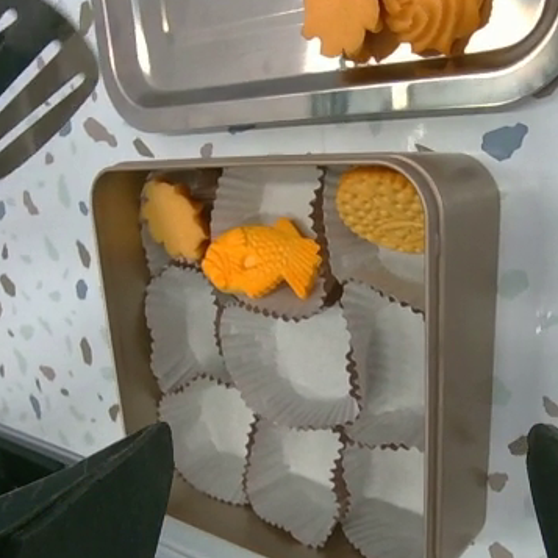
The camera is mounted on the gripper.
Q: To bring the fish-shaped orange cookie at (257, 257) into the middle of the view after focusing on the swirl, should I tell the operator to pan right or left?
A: Left
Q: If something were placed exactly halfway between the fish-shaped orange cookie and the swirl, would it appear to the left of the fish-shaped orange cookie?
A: No
